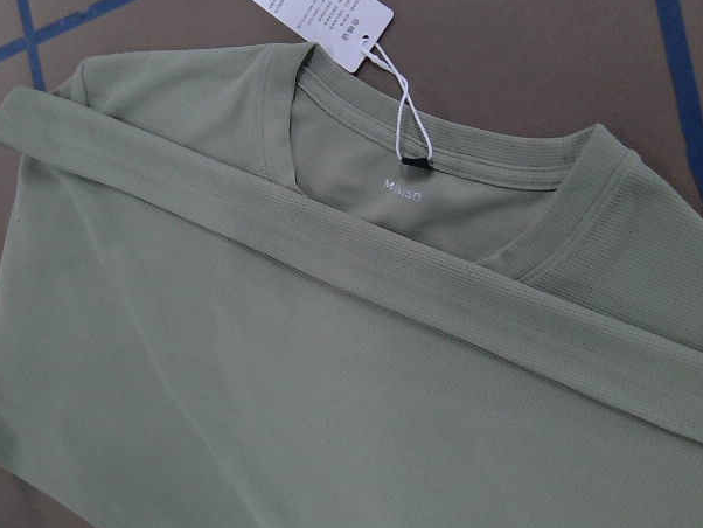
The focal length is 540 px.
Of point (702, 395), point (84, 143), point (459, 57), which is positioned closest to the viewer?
point (702, 395)

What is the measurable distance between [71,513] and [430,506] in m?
0.265

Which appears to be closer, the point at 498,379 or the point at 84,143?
the point at 498,379

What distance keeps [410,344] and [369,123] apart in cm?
12.7

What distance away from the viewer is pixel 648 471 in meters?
0.269

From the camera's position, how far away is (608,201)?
26.8 cm

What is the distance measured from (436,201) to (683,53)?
0.136 m

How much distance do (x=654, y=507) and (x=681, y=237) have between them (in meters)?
0.134

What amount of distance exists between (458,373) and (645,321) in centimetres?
9.7

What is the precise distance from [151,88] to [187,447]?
0.770 ft

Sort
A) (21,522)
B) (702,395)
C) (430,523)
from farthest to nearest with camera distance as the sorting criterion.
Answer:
(21,522), (430,523), (702,395)

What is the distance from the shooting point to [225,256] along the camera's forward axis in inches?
13.27

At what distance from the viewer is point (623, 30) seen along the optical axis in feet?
0.857

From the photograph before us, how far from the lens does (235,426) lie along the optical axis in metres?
0.344

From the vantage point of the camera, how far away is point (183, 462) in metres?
0.358

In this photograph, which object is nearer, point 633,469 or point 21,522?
point 633,469

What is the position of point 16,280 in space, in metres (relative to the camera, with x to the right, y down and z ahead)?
(-0.245, 0.012, 0.395)

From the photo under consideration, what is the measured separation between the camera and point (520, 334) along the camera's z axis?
0.284 m

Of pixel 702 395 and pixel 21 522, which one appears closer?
pixel 702 395

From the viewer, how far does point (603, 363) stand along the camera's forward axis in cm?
27.0

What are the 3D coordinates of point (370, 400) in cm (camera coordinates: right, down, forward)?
(1.1, 7.9, 31.4)

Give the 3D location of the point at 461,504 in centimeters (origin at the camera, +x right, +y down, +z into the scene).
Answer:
(6.2, 13.4, 30.3)

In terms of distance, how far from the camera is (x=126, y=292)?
0.365 m
